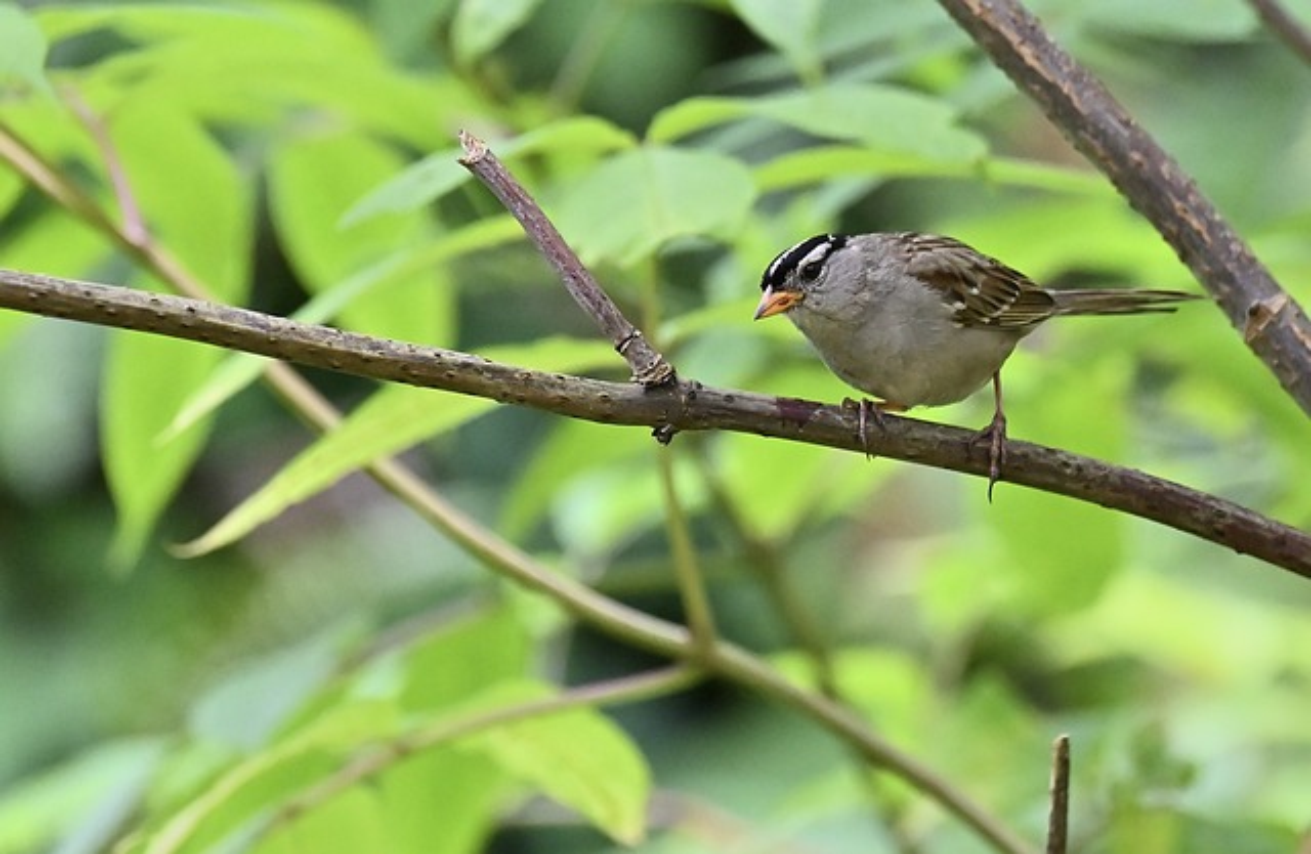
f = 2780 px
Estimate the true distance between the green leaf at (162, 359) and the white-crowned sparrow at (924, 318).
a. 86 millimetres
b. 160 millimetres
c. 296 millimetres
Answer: c.
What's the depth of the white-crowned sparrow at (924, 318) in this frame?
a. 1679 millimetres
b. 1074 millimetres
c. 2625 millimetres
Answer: b.
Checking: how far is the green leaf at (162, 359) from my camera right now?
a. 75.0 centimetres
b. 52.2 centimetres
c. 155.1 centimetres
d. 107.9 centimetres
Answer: d.
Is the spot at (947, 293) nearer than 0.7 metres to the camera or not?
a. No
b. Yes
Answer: a.
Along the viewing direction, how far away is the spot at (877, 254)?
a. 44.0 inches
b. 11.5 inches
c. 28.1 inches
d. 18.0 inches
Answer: a.
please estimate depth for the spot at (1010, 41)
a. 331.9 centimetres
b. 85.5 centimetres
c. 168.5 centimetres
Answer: b.
